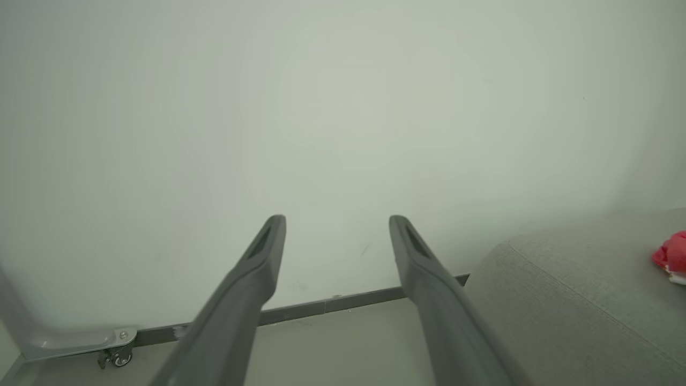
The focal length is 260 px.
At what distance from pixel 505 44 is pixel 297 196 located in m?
0.574

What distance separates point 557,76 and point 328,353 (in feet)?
2.911

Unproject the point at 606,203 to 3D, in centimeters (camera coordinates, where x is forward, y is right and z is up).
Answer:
(92.5, 97.9, -5.9)

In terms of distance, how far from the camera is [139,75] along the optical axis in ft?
1.377

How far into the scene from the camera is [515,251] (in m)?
0.469

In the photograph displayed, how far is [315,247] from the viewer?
0.641 m

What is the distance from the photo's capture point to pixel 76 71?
0.393 meters

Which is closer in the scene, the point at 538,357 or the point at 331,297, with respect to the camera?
the point at 538,357

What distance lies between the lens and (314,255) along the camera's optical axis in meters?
0.649

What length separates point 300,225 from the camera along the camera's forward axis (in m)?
0.607

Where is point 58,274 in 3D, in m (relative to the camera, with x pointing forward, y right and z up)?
(0.492, -0.561, -0.172)

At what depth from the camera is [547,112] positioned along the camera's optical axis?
2.222 ft

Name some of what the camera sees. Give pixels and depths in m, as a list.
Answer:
- plain white wall (343, 108): 0.531 m
- small caster (119, 358): 0.537 m

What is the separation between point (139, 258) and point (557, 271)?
0.763 metres

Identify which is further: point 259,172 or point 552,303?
point 259,172

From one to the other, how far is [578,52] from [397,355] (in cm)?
87.6

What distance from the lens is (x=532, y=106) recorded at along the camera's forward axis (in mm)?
655
